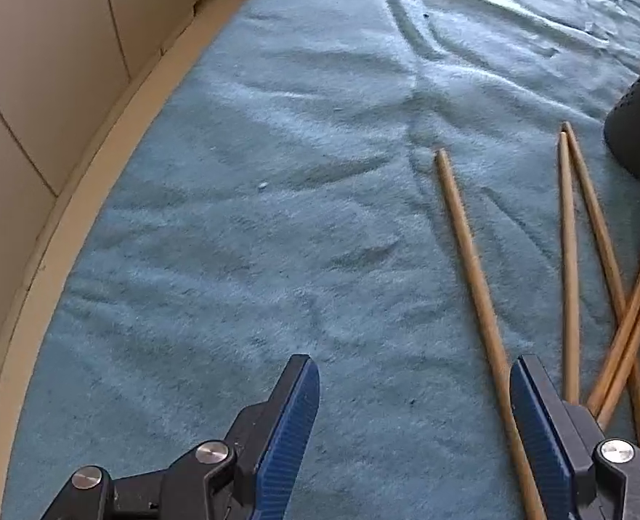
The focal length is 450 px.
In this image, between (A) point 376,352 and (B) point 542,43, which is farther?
(B) point 542,43

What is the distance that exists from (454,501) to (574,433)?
0.119 meters

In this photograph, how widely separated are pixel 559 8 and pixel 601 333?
322mm

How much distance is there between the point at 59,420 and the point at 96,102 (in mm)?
1045

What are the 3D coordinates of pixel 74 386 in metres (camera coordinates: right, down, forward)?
(-0.117, 0.057, 0.180)

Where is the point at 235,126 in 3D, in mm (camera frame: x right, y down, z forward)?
(-50, -73, 241)

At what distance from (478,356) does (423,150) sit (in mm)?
120

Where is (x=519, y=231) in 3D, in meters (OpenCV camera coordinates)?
(0.110, -0.016, 0.229)

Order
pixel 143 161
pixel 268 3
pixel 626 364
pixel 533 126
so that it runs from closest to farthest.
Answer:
pixel 626 364, pixel 143 161, pixel 533 126, pixel 268 3

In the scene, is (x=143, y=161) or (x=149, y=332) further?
(x=143, y=161)

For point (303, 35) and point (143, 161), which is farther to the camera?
point (303, 35)

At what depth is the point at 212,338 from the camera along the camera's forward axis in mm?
194

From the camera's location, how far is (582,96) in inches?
11.18

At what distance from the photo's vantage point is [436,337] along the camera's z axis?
0.203m

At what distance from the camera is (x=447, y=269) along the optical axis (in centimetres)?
21.7

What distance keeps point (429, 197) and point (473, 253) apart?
3.9 centimetres

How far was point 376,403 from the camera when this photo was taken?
18.8cm

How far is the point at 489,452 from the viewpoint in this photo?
0.181 meters

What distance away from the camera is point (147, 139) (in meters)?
0.234

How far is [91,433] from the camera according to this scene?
0.173 metres

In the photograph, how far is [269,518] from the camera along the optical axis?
7.6cm

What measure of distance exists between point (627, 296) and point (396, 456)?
0.543 ft

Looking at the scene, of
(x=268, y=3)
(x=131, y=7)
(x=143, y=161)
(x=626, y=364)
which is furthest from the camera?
(x=131, y=7)
